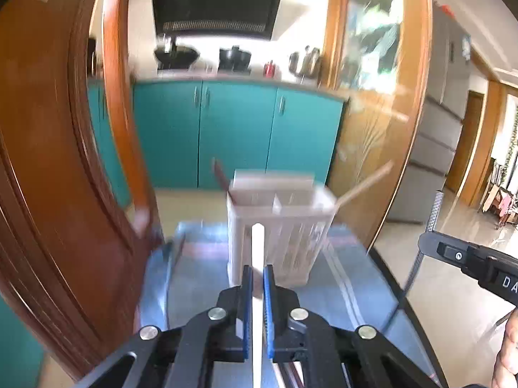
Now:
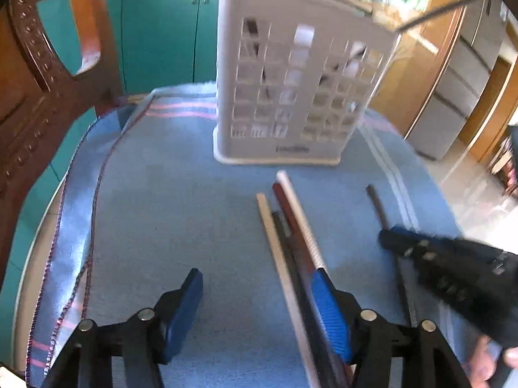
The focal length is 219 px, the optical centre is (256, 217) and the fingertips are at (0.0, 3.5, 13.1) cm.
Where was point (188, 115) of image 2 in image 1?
[211, 257]
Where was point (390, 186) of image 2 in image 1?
[341, 292]
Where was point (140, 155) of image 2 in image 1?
[187, 286]
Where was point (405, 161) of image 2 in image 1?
[356, 268]
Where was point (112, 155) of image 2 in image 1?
[170, 288]
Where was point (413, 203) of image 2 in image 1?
[358, 300]
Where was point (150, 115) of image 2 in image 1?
[185, 257]
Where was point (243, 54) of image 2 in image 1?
[244, 242]
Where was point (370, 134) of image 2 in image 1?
[331, 253]
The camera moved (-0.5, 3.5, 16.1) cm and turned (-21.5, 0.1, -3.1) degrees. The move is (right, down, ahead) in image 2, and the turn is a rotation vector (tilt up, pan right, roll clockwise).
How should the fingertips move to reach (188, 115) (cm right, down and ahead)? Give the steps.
Match in image 1: (211, 257)
Lens distortion: too large to triangulate
Depth by eye ≈ 22.4 cm
Right of the camera ≈ -7.8 cm
Down from the camera ≈ -11.7 cm
Offset = (right, down, depth) − fingertips = (-7.8, -11.7, 22.4) − (0.0, 3.5, 13.1) = (-7.8, -15.2, 9.3) cm
Between the fingers? no
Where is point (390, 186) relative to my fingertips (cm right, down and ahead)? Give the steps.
Match in image 1: (341, 292)
Lens distortion: too large to triangulate
Depth by eye ≈ 21.0 cm
Right of the camera ≈ 15.0 cm
Down from the camera ≈ -3.5 cm
Offset = (right, down, depth) − fingertips = (15.0, -3.5, 21.0) − (0.0, 3.5, 13.1) = (15.0, -7.0, 7.9) cm
Between the fingers? no
